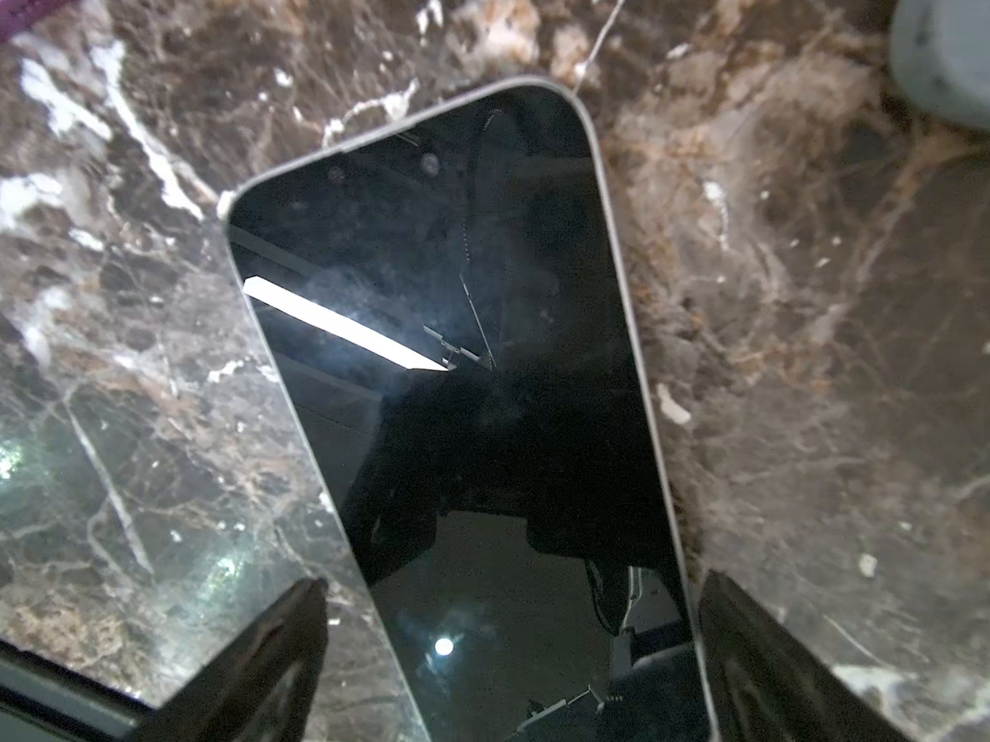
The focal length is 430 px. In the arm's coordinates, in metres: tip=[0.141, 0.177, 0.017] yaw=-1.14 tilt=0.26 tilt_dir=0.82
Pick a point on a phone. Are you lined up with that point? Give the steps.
Phone: pixel (425, 253)
Where the gripper would land: (512, 573)
Error right in the image ~ -0.017 m
Error up in the image ~ 0.069 m
Image right, in the arm's axes = (cos(yaw), sin(yaw)) = (cos(-1.14), sin(-1.14)) = (0.418, -0.909)
Image up, in the arm's axes = (-sin(yaw), cos(yaw)) = (0.909, 0.418)
Move = error right * image right + error up * image up = -0.017 * (0.418, -0.909) + 0.069 * (0.909, 0.418) = (0.056, 0.044) m
Target = tip + move = (0.141, 0.177) + (0.056, 0.044) = (0.197, 0.221) m
Length of the move = sqrt(0.056**2 + 0.044**2) = 0.071 m
Lined up (within 0.02 m)? 0.071 >= 0.02, so no
